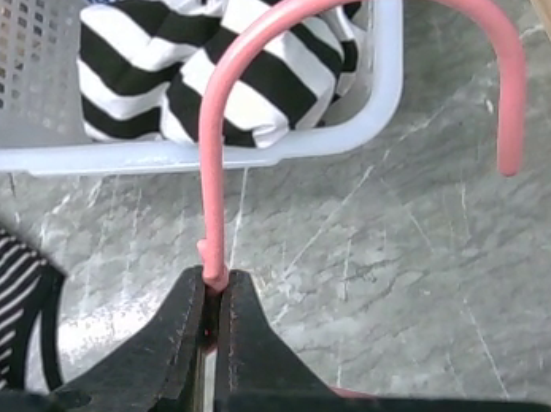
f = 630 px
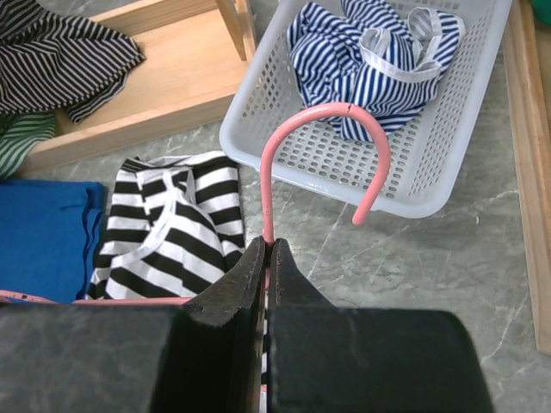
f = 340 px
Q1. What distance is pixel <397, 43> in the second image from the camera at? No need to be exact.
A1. 0.40 m.

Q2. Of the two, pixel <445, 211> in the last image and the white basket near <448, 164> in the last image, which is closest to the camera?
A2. The white basket near <448, 164> in the last image.

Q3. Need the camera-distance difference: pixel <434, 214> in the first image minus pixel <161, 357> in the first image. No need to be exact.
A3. 0.31 m.

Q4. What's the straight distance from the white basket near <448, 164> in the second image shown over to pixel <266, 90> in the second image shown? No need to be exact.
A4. 0.24 m.

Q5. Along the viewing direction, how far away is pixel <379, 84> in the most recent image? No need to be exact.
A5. 0.39 m.

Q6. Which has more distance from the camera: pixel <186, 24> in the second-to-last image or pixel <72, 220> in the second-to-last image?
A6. Pixel <72, 220> in the second-to-last image.

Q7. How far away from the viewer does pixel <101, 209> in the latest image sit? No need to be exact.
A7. 0.52 m.

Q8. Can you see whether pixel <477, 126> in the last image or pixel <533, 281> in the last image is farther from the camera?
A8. Pixel <477, 126> in the last image.

